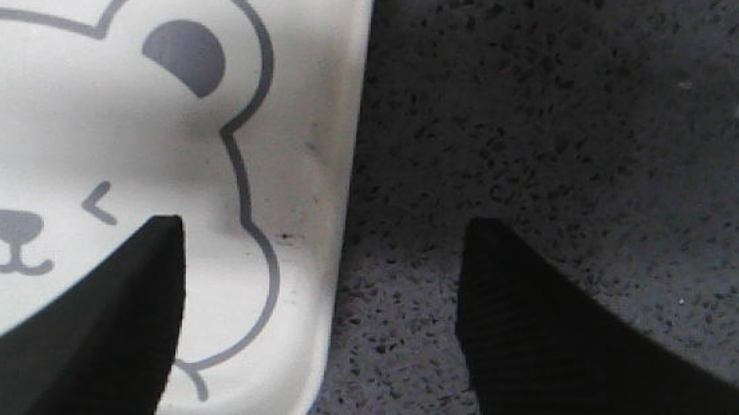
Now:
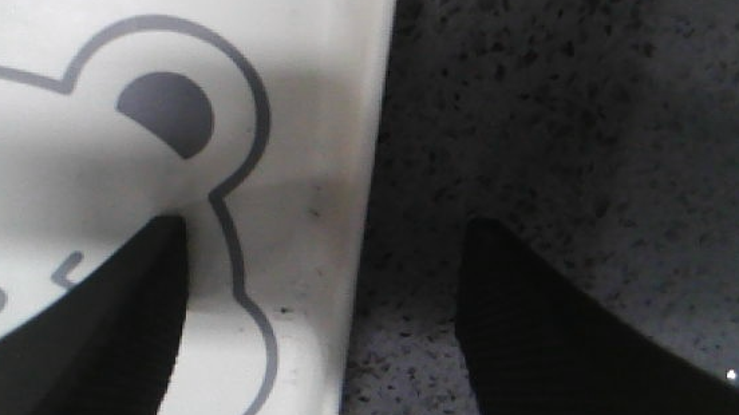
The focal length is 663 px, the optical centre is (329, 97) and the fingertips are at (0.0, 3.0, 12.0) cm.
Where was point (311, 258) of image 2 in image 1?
[308, 189]
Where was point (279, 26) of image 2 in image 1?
out of view
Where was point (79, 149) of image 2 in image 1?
[109, 89]
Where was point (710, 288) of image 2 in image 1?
[660, 219]
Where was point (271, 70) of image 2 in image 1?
[273, 21]
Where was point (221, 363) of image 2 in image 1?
[230, 285]
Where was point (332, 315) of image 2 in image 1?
[327, 244]
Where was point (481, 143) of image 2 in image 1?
[455, 87]
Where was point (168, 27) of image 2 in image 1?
out of view
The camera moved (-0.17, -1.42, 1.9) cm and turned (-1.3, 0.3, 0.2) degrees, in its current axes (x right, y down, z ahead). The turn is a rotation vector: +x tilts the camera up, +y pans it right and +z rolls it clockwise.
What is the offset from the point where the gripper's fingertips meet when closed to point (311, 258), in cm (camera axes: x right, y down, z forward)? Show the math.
In image 1: (308, 189)
Lens distortion: small
With the camera's turn undone = (308, 189) rotated by (1.3, -0.3, -0.2) degrees = (305, 174)
Shift in y = 174 - 258 = -84 px
Pixels from centre = 174 - 97 = 77 px
Depth = (focal length * move down - pixels from centre * move ahead) / shift = (663 * (-1.42) - 77 * 1.9) / (-84) = (-941.46 - 146.3) / (-84) = -1087.76 / (-84) = 12.9 cm
Right of the camera = (x - centre x) * depth / focal length = (311 - 329) * 12.9 / 663 = -0.4 cm
Down from the camera = (y - centre y) * depth / focal length = (258 - 97) * 12.9 / 663 = 3.1 cm
Offset = (right, down, depth) - fingertips = (-0.4, 3.1, 12.9) - (0.0, 3.0, 12.0) = (-0.4, 0.1, 0.9) cm
If I closed now, would that point be between the fingertips? maybe
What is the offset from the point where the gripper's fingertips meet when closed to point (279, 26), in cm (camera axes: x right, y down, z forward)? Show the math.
In image 1: out of view, so can't triangulate
Estimated depth: about 11.2 cm
Right of the camera = (x - centre x) * depth / focal length = (279 - 329) * 11.2 / 663 = -0.8 cm
Down from the camera = (y - centre y) * depth / focal length = (26 - 97) * 11.2 / 663 = -1.2 cm
Offset = (right, down, depth) - fingertips = (-0.8, -1.2, 11.2) - (0.0, 3.0, 12.0) = (-0.8, -4.2, -0.8) cm
If I closed now, would that point be between the fingertips? no
